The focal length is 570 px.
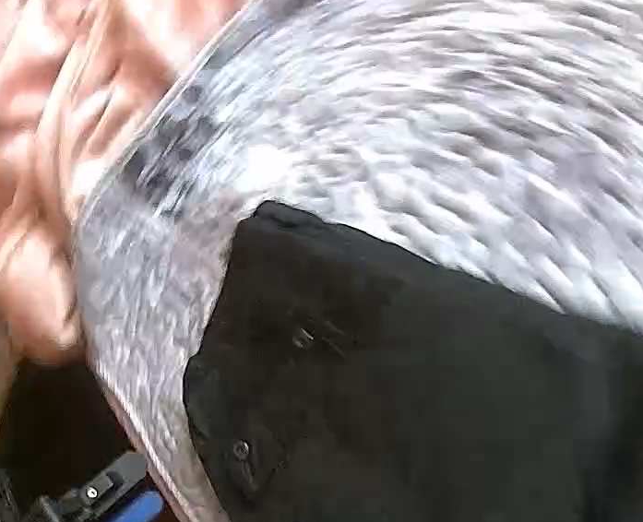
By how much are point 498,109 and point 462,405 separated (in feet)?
0.664

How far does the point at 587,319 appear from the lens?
222 millimetres

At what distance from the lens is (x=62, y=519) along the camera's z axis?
25.6cm

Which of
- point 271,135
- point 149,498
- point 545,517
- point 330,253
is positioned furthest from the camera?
point 271,135

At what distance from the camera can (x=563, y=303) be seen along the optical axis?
0.885 ft

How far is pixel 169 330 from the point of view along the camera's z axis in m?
0.479

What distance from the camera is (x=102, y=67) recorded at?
0.486 meters

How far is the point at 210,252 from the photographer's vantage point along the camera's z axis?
47.4 cm

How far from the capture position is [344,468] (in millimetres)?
269

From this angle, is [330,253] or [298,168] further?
[298,168]

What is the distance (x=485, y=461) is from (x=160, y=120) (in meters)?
0.408

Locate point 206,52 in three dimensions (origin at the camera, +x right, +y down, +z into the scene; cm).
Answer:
(-11.5, -19.6, 49.9)

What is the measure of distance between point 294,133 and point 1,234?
1.029 ft

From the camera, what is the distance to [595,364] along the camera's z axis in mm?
207

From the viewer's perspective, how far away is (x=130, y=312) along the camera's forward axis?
1.738ft

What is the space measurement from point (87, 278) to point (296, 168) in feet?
0.730

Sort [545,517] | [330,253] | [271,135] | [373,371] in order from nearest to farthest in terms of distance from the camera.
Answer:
1. [545,517]
2. [373,371]
3. [330,253]
4. [271,135]

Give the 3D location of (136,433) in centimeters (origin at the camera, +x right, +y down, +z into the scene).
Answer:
(-16.9, 14.0, 47.1)

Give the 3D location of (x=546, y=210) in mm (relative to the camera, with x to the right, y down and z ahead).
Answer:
(122, -31, 297)

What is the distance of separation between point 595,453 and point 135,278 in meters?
0.450

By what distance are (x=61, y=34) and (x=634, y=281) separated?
54.2 centimetres

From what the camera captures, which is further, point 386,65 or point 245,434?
point 386,65
